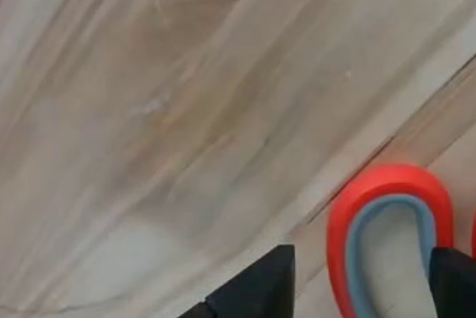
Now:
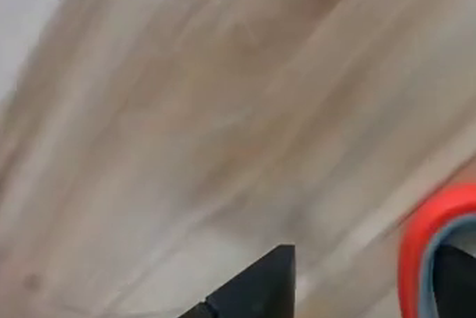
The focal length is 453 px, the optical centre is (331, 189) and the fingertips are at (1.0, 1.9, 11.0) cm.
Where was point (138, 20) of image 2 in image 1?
[46, 5]
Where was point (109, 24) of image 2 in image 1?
[15, 10]
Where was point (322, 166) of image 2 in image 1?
[244, 151]
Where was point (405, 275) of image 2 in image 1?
[333, 256]
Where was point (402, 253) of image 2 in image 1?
[329, 235]
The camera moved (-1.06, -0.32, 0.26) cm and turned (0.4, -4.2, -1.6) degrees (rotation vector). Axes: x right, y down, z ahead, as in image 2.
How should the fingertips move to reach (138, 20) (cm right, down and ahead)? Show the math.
Same point in image 1: (46, 5)
Lens distortion: small
With the camera's turn undone = (46, 5) rotated by (-0.4, 4.2, 1.6) degrees = (96, 9)
Disparity in x = 96 - 138 = -42 px
Pixels from centre = 96 - 331 = -235 px
Depth = (focal length * move right - pixels from centre * move ahead) / disparity = (453 * (-1.06) - (-235) * 0.26) / (-42) = (-480.18 - (-61.1)) / (-42) = -419.08 / (-42) = 10.0 cm
Right of the camera = (x - centre x) * depth / focal length = (138 - 331) * 10.0 / 453 = -4.3 cm
Down from the camera = (y - centre y) * depth / focal length = (20 - 189) * 10.0 / 453 = -3.7 cm
Offset = (right, down, depth) - fingertips = (-4.3, -3.7, 10.0) - (1.0, 1.9, 11.0) = (-5.3, -5.6, -1.0) cm
If I closed now, would that point be between the fingertips? no
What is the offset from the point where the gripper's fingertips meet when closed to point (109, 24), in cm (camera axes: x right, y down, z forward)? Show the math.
Same point in image 1: (15, 10)
Lens distortion: small
With the camera's turn undone = (15, 10) rotated by (-0.4, 4.2, 1.6) degrees = (68, 14)
Disparity in x = 68 - 109 = -41 px
Pixels from centre = 68 - 331 = -263 px
Depth = (focal length * move right - pixels from centre * move ahead) / disparity = (453 * (-1.06) - (-263) * 0.26) / (-41) = (-480.18 - (-68.38)) / (-41) = -411.8 / (-41) = 10.0 cm
Right of the camera = (x - centre x) * depth / focal length = (109 - 331) * 10.0 / 453 = -4.9 cm
Down from the camera = (y - centre y) * depth / focal length = (24 - 189) * 10.0 / 453 = -3.6 cm
Offset = (right, down, depth) - fingertips = (-4.9, -3.6, 10.0) - (1.0, 1.9, 11.0) = (-5.9, -5.5, -1.0) cm
If I closed now, would that point be between the fingertips? no
